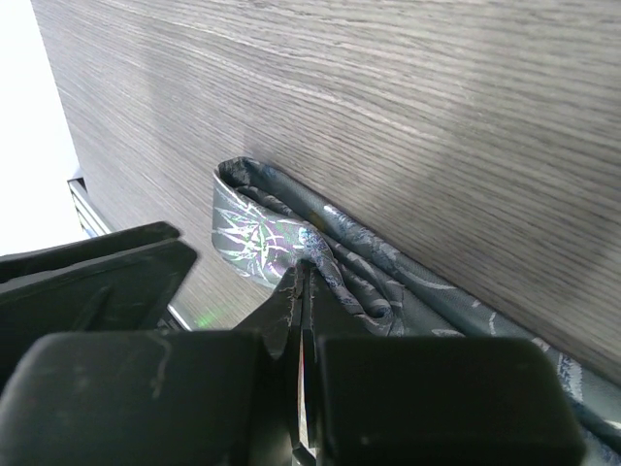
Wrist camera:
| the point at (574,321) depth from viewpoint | 9.4 cm |
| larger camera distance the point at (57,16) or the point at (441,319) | the point at (57,16) |
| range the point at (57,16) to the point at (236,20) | 25.0 cm |
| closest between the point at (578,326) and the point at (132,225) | the point at (578,326) |
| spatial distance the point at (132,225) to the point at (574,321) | 35.7 cm |
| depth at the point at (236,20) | 14.6 cm |
